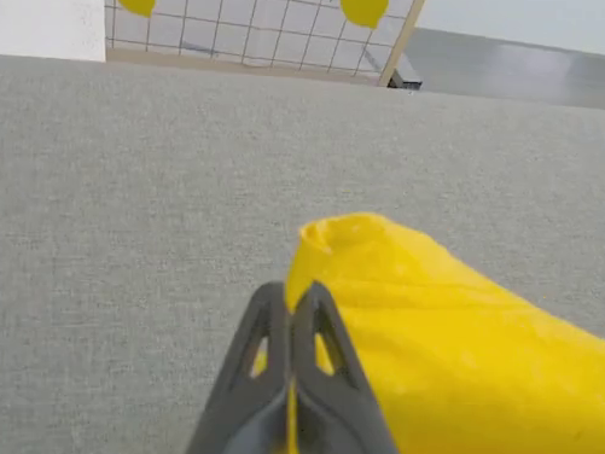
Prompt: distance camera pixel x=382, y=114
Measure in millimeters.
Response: I'd say 413 mm.

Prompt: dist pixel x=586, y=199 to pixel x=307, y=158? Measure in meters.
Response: roughly 0.195 m

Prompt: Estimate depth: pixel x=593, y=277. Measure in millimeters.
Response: About 343 mm from the camera.

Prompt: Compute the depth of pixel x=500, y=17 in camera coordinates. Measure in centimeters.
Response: Around 121.9 cm.

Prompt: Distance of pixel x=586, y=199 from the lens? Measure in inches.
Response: 15.8 in from the camera.

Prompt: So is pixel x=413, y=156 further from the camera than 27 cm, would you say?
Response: Yes.

